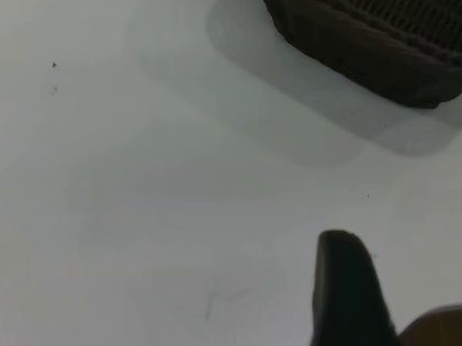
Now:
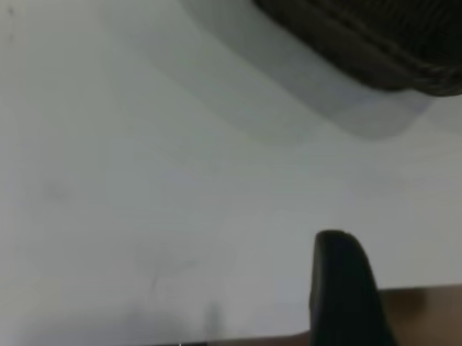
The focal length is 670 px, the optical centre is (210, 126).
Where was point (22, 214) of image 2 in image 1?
[70, 251]
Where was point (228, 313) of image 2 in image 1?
[285, 338]
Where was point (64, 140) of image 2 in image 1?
[108, 177]
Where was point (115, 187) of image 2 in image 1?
[161, 218]
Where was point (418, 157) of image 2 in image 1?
out of view
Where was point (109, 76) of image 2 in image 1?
[148, 115]
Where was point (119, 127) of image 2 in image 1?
[160, 162]
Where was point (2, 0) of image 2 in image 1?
[46, 55]
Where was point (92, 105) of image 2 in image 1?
[134, 143]
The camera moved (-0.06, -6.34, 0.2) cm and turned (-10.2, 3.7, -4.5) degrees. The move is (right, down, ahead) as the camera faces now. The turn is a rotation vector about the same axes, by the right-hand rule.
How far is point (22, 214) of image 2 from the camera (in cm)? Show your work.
Match in image 1: (70, 251)
Lens distortion: small
With the camera's turn undone = (70, 251) rotated by (10.2, -3.7, 4.5) degrees = (22, 118)
Disparity in y = 118 − 214 = -96 px
Pixels from centre = 118 − 126 = -8 px
Depth = (focal length × move down − pixels from centre × move ahead) / disparity = (670 × (-6.34) − (-8) × 0.2) / (-96) = (-4247.8 − (-1.6)) / (-96) = -4246.2 / (-96) = 44.2 cm
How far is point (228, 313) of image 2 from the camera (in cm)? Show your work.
Match in image 1: (285, 338)
Lens distortion: small
With the camera's turn undone = (285, 338) rotated by (10.2, -3.7, 4.5) degrees = (228, 215)
Disparity in y = 215 − 313 = -98 px
Pixels from centre = 215 − 126 = 89 px
Depth = (focal length × move down − pixels from centre × move ahead) / disparity = (670 × (-6.34) − 89 × 0.2) / (-98) = (-4247.8 − 17.8) / (-98) = -4265.6 / (-98) = 43.5 cm
